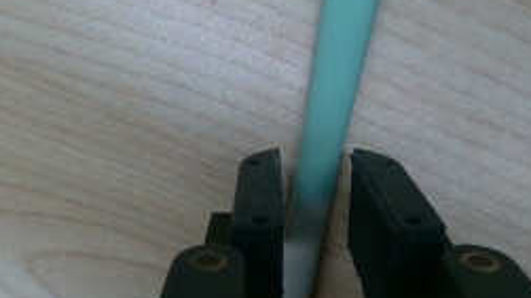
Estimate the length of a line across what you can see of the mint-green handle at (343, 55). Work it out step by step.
Real size ≈ 1.2 cm
Endpoints: (316, 51), (364, 58)
Size in pixels = √((364 − 316)² + (58 − 51)²) = 49 px
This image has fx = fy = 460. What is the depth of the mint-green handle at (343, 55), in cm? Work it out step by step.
Distance from the camera = focal length × real size / size in pixels = 460 × 1.2 / 49 = 11.3 cm
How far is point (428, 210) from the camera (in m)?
0.075
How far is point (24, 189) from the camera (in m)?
0.116
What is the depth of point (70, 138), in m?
0.115
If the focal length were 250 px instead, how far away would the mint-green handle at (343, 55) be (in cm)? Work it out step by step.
Distance from the camera = focal length × real size / size in pixels = 250 × 1.2 / 49 = 6.1 cm
